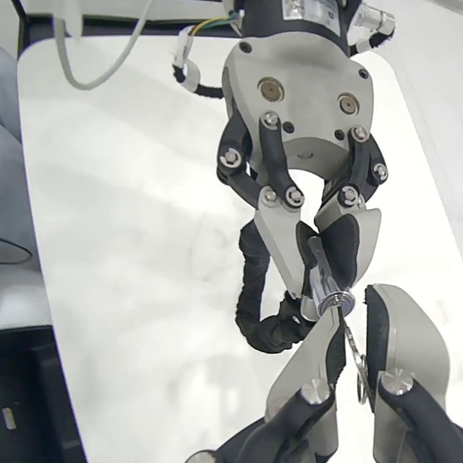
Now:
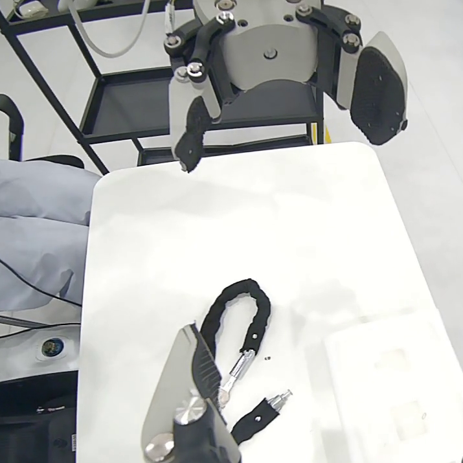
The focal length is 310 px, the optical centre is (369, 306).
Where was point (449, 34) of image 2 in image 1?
out of view
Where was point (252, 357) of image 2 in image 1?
hidden
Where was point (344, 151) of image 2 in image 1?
hidden
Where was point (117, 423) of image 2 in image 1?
[136, 399]
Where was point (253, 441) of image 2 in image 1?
hidden
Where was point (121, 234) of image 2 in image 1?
[75, 140]
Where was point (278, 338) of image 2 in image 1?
hidden
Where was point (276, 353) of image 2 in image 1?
hidden
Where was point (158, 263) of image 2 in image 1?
[143, 186]
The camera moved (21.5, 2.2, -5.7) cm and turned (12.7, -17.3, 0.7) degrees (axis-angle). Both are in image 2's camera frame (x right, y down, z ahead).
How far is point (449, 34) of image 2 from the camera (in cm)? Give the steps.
Match in image 1: out of view, so can't triangulate
Depth: about 206.6 cm
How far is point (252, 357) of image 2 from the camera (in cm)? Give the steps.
Match in image 1: hidden, so can't triangulate
Depth: about 50.2 cm
